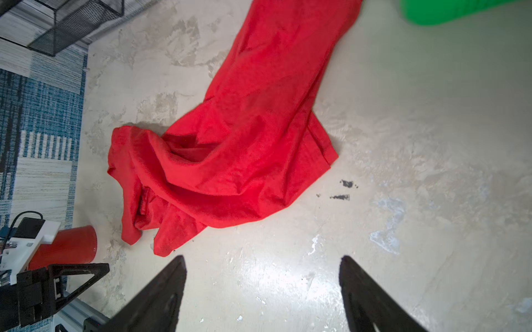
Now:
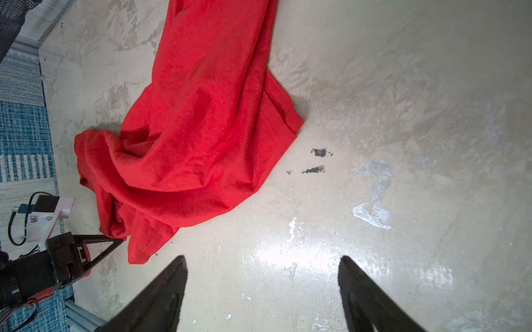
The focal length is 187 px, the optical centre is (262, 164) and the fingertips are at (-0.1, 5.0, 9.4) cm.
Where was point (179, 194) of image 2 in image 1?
[216, 198]
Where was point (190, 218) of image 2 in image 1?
[224, 220]
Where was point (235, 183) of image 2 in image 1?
[271, 197]
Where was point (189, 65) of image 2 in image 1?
[244, 93]
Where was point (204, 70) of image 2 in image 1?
[264, 102]
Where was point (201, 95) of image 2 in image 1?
[257, 121]
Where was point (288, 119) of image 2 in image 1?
[326, 153]
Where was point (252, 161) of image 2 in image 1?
[287, 181]
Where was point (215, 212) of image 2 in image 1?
[248, 218]
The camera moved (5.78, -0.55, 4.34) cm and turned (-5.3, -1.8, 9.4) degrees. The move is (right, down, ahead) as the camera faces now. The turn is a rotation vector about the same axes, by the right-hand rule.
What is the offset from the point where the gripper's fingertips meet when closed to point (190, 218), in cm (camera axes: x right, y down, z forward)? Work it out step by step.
In image 1: (224, 220)
Lens distortion: small
With the camera's turn undone = (224, 220) rotated by (5.3, 1.8, -9.4) degrees = (239, 206)
Disparity in x = 239 - 190 = 49 px
Pixels from centre = 239 - 262 = -23 px
Depth = (focal length * move right - pixels from centre * move ahead) / disparity = (187 * 5.78 - (-23) * 4.34) / 49 = (1080.86 - (-99.82)) / 49 = 1180.68 / 49 = 24.1 cm
Right of the camera ~ -9.3 cm
Down from the camera ~ 6.5 cm
From the fingertips = (right, down, depth) - fingertips = (-9.3, 6.5, 24.1) - (-0.1, 5.0, 9.4) = (-9.2, 1.5, 14.7) cm
Would the fingertips close on that exact spot? no
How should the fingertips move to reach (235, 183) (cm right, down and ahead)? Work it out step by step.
In image 1: (271, 197)
Lens distortion: small
With the camera's turn undone = (271, 197) rotated by (5.3, 1.8, -9.4) degrees = (281, 177)
Disparity in x = 281 - 235 = 46 px
Pixels from centre = 281 - 262 = 19 px
Depth = (focal length * move right - pixels from centre * move ahead) / disparity = (187 * 5.78 - 19 * 4.34) / 46 = (1080.86 - 82.46) / 46 = 998.4 / 46 = 21.7 cm
Right of the camera = (x - centre x) * depth / focal length = (235 - 262) * 21.7 / 187 = -3.1 cm
Down from the camera = (y - centre y) * depth / focal length = (183 - 164) * 21.7 / 187 = 2.2 cm
From the fingertips = (right, down, depth) - fingertips = (-3.1, 2.2, 21.7) - (-0.1, 5.0, 9.4) = (-3.0, -2.8, 12.3) cm
Would the fingertips close on that exact spot? no
